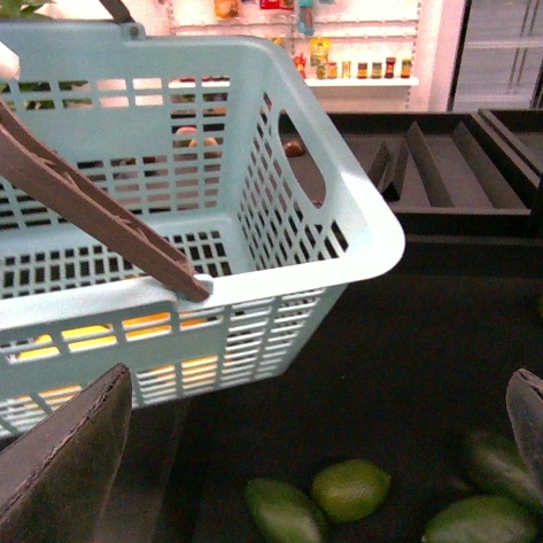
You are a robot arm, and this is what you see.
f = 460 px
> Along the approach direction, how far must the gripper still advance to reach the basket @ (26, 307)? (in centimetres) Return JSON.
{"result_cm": 8.0}
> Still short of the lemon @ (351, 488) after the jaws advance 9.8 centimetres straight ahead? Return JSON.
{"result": true}
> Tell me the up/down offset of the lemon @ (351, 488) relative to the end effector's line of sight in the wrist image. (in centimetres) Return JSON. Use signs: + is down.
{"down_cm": 33.6}
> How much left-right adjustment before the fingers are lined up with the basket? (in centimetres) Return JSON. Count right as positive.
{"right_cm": -11.3}
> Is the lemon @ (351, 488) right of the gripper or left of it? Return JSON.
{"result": "right"}
